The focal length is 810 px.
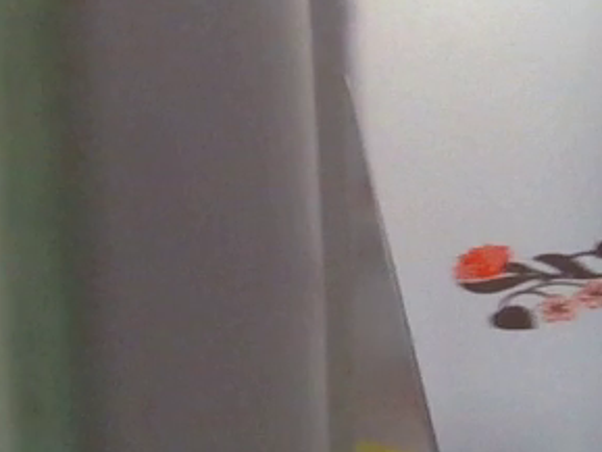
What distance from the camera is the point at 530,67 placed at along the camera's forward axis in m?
0.368

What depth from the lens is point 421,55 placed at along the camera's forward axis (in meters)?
0.368

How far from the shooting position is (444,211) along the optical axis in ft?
1.369

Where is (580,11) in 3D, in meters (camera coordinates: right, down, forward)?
(0.120, -0.093, 0.350)

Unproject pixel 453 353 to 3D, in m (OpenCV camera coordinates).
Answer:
(0.086, 0.072, 0.473)

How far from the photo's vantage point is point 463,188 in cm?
40.9

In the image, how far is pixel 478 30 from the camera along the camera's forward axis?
35.8 cm

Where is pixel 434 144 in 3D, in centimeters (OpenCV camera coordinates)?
(6.4, -4.0, 39.5)

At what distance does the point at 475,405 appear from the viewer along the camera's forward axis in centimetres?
49.6

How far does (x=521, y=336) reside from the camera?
463 mm

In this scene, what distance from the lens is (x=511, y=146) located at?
39.2cm

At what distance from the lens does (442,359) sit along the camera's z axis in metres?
0.477
